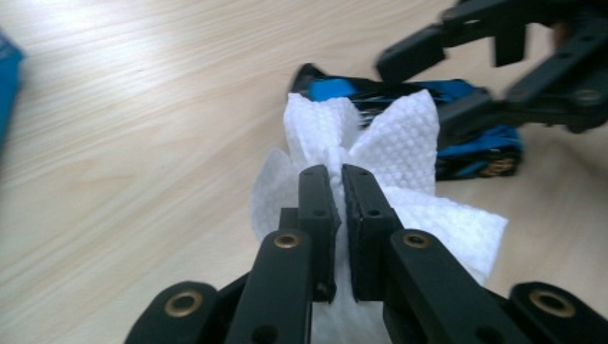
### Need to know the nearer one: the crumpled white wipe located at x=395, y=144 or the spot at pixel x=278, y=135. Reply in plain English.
Comparing the crumpled white wipe located at x=395, y=144 with the spot at pixel x=278, y=135, the nearer to the camera is the crumpled white wipe located at x=395, y=144.

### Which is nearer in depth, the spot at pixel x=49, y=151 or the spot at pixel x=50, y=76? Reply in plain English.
When the spot at pixel x=49, y=151 and the spot at pixel x=50, y=76 are compared by distance to the camera, the closer is the spot at pixel x=49, y=151.

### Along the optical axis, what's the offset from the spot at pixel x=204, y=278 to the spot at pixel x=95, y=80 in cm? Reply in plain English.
The camera's distance to the spot at pixel x=95, y=80 is greater than its distance to the spot at pixel x=204, y=278 by 5.9 cm.

